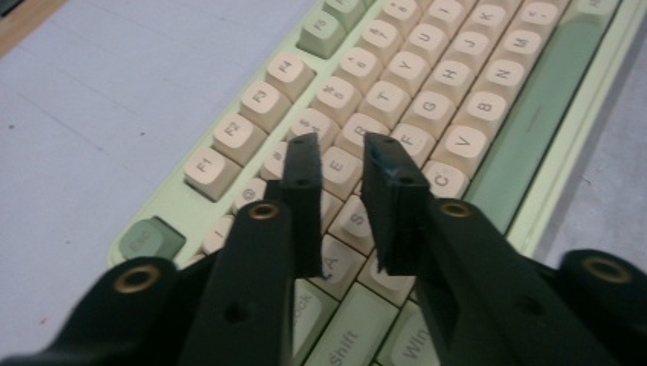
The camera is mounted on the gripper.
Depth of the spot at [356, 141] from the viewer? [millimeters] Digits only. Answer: 135
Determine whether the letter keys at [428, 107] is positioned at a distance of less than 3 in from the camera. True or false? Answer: False
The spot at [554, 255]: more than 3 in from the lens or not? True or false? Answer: True
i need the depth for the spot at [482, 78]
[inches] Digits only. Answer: 5.5
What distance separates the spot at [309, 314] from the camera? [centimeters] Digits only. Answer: 11.1
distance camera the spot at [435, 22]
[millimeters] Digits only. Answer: 155
